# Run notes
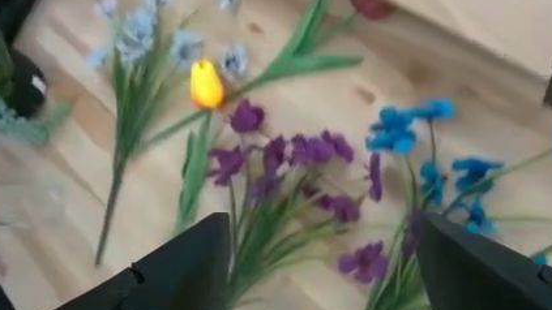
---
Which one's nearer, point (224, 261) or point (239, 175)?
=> Point (224, 261) is nearer.
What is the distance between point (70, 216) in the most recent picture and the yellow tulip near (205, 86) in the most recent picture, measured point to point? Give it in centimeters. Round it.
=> It comes to 25 centimeters.
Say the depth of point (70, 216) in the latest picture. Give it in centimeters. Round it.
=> About 52 centimeters.
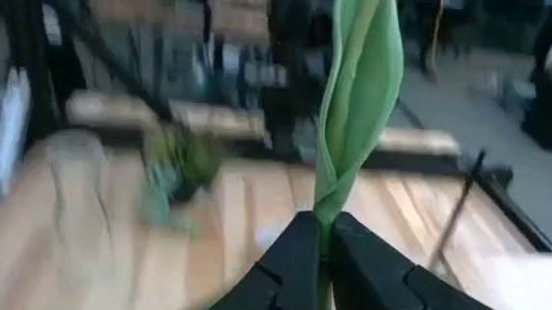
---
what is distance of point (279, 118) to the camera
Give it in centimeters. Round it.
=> 67 centimeters, roughly.
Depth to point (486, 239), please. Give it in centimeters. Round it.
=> Depth: 60 centimeters.
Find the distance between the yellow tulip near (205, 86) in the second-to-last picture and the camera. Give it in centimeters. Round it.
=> That's 41 centimeters.
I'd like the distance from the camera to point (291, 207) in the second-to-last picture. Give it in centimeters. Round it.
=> 39 centimeters.
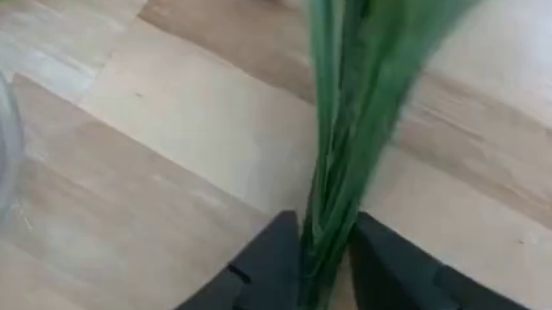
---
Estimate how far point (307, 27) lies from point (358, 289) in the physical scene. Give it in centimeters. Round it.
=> Around 7 centimeters, point to point.
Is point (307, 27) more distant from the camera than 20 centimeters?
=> No.
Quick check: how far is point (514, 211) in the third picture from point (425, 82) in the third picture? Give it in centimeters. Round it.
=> Around 4 centimeters, point to point.
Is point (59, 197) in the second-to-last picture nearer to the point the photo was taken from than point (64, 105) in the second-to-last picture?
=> Yes.
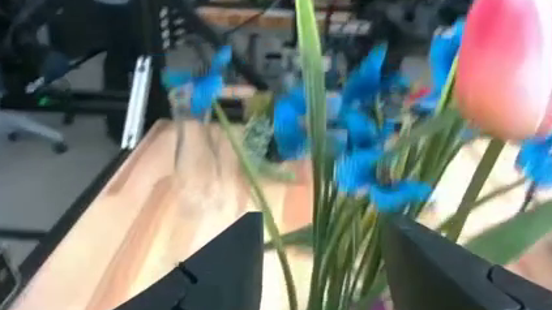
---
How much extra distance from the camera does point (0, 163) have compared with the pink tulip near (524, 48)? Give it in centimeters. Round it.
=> My estimate is 216 centimeters.
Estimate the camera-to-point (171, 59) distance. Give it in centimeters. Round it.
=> Approximately 70 centimeters.
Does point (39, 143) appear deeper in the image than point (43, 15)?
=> Yes.
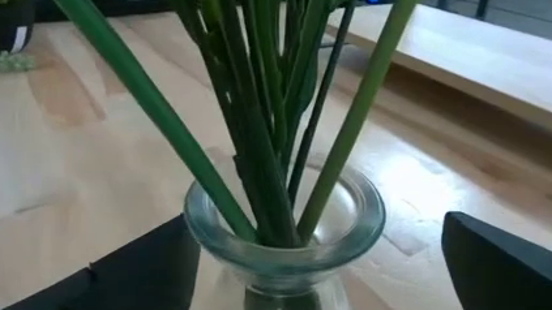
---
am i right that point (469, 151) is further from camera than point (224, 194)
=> Yes.
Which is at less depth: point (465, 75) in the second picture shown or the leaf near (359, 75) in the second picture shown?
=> It looks like the leaf near (359, 75) in the second picture shown is nearer.
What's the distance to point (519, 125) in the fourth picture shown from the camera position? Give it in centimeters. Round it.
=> That's 11 centimeters.
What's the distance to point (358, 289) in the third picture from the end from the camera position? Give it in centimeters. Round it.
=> 9 centimeters.
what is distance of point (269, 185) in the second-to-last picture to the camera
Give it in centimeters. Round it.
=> I'd say 56 centimeters.
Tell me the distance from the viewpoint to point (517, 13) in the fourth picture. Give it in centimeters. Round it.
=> It's roughly 10 centimeters from the lens.
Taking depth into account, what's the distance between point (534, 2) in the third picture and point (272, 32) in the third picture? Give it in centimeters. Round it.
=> Estimated: 8 centimeters.
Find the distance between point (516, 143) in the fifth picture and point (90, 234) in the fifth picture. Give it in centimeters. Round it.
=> Somewhere around 32 centimeters.
